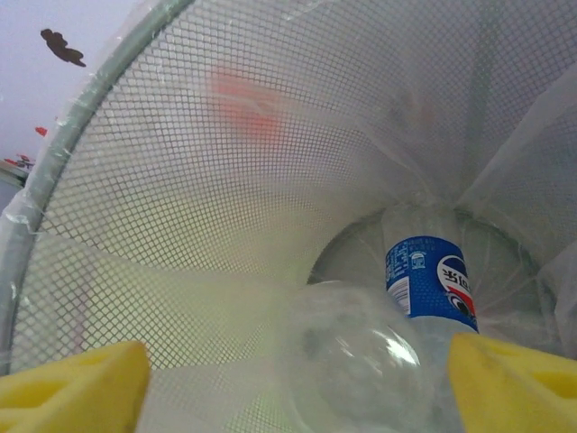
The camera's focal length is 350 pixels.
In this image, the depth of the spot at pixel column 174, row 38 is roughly 16 centimetres.
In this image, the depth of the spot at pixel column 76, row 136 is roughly 15 centimetres.
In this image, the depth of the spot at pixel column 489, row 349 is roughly 8 centimetres.
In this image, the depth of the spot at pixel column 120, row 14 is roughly 27 centimetres.
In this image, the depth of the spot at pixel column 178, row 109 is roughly 17 centimetres.
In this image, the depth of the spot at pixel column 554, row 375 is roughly 7 centimetres.
